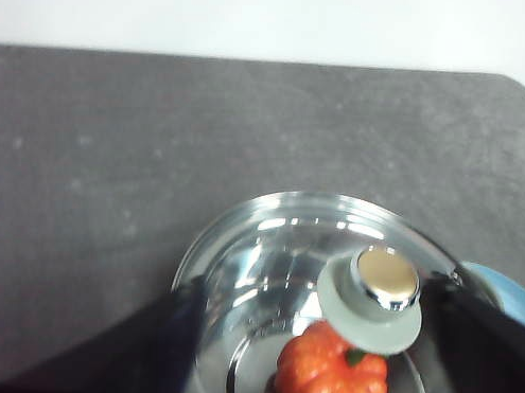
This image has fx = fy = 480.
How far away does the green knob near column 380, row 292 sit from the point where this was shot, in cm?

26.9 centimeters

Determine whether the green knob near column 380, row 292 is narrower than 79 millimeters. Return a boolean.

True

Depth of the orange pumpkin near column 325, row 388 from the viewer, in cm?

31.2 centimeters

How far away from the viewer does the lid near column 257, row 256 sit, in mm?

373 millimeters

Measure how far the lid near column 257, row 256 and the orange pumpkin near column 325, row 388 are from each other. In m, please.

0.111 meters

